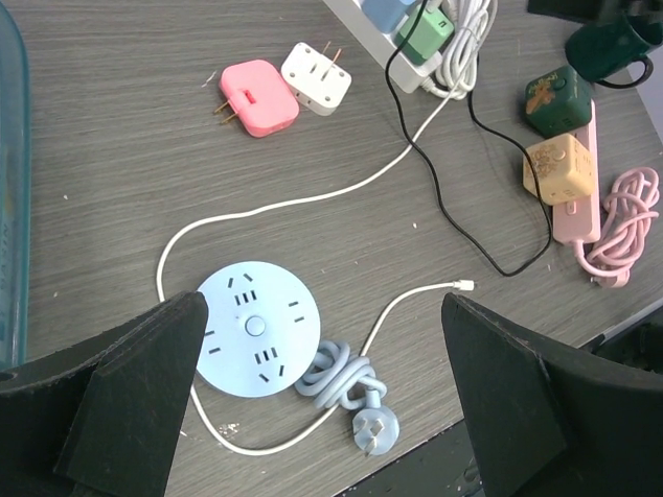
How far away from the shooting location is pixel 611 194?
52.5 centimetres

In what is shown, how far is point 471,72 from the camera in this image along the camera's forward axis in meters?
0.47

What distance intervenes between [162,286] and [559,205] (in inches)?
17.53

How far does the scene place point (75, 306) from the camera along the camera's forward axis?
0.946 feet

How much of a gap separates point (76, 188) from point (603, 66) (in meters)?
0.67

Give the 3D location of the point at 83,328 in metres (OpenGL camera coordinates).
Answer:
(-0.175, -0.056, -0.287)

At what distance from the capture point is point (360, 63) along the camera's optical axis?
444 mm

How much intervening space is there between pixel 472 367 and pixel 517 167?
0.44 m

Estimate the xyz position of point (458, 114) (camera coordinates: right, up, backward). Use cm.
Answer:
(15.0, 15.8, -48.3)

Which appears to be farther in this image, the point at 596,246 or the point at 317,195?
the point at 596,246

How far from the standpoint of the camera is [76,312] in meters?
0.29

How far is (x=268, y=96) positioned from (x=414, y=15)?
0.544ft

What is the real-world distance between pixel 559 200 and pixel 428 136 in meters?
0.18

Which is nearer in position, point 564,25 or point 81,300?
point 81,300

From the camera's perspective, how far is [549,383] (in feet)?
0.26

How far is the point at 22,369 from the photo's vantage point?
8.0 centimetres

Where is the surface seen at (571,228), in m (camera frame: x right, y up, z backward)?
(0.279, 0.024, -0.472)

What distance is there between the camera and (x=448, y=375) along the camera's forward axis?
0.39 metres

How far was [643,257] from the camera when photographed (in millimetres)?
553

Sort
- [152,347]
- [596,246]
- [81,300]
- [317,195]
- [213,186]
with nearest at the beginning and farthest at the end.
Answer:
1. [152,347]
2. [81,300]
3. [213,186]
4. [317,195]
5. [596,246]

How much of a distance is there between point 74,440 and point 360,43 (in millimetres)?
466

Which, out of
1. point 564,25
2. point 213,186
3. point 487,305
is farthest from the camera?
point 564,25

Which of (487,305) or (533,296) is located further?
(533,296)
